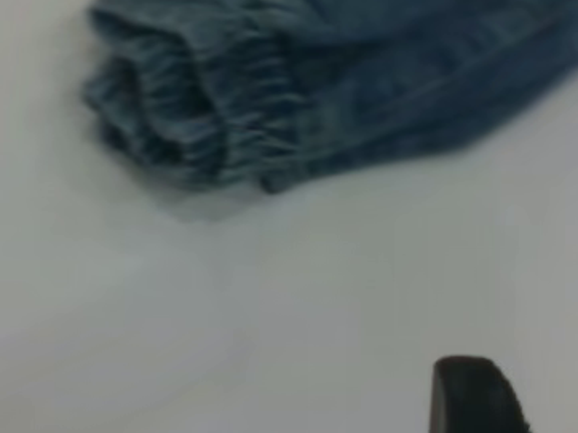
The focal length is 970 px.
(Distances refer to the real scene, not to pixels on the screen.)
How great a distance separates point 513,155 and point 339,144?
0.333 feet

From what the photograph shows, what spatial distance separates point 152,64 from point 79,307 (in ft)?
0.385

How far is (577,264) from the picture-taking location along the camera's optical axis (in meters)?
0.492

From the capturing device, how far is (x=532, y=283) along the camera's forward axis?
0.484 m

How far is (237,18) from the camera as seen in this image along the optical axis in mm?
456

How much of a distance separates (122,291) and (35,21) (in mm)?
165

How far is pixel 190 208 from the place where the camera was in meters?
0.480

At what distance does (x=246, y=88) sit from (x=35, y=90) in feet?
0.398

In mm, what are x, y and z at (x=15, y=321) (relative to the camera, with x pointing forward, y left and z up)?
(440, 123, -48)

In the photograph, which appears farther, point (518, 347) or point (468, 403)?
point (518, 347)

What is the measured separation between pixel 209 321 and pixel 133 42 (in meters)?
0.138

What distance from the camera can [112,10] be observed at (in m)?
0.482

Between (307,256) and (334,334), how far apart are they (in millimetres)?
42

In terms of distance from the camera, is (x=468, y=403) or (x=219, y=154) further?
(x=219, y=154)

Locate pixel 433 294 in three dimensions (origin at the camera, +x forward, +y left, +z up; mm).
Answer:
(473, -70, -38)

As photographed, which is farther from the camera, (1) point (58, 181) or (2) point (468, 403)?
(1) point (58, 181)

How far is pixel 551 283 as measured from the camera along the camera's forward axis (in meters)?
0.485

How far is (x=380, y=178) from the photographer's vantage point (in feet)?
1.647

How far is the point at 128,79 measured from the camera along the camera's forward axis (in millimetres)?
469

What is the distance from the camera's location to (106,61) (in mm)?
479

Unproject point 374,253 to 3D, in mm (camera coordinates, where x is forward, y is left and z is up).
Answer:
(481, -42, -18)
